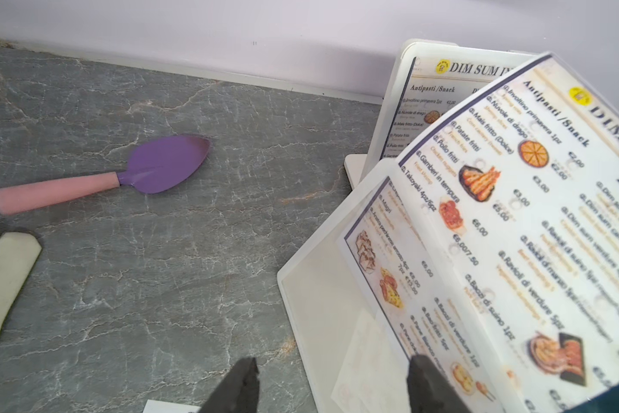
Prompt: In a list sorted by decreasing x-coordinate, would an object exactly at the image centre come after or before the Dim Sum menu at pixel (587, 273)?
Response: after

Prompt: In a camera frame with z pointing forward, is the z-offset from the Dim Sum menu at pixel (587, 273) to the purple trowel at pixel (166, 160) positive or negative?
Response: positive

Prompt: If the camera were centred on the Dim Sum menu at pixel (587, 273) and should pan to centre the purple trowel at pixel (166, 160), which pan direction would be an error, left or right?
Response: right

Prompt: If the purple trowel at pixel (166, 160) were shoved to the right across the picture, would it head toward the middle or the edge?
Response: the middle

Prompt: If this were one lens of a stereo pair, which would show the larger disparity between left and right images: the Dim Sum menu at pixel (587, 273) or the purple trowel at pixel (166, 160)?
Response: the Dim Sum menu

